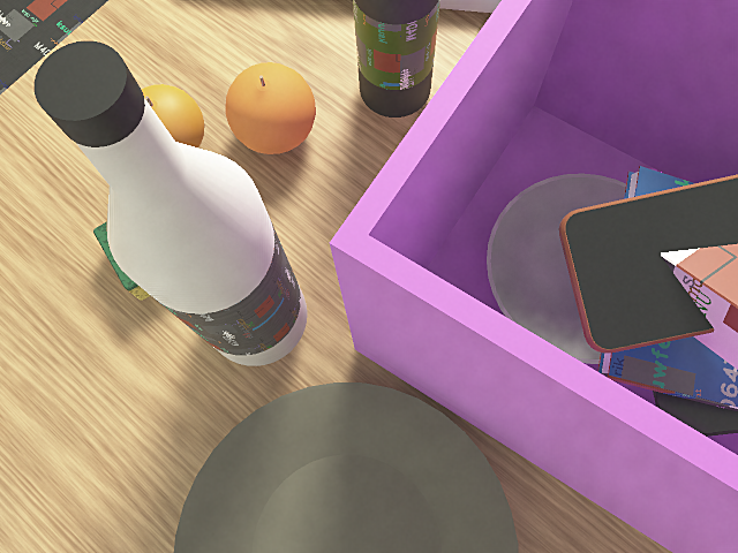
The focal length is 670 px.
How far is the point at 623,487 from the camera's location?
0.359m

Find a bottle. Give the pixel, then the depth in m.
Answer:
(177,211), 0.277 m

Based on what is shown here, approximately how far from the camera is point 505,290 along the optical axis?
1.572 feet

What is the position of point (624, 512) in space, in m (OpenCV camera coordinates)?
(0.160, 0.148, 0.418)

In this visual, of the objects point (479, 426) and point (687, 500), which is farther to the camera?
point (479, 426)

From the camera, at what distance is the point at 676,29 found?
402 millimetres

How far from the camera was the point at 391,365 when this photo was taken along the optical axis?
45.8cm

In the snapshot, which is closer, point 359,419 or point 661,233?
point 661,233

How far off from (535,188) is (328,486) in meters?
0.260

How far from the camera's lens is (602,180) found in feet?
1.607

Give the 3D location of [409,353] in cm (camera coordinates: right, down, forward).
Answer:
(2.3, 4.4, 38.3)

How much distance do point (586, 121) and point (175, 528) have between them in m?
0.428

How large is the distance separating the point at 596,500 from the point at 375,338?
187 mm

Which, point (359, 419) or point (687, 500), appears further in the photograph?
point (359, 419)

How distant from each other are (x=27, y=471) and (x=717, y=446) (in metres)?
0.438

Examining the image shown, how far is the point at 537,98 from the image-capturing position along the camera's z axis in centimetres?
53.5

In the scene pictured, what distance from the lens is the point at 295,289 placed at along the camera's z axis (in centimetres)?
43.8

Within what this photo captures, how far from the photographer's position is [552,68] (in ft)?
1.624
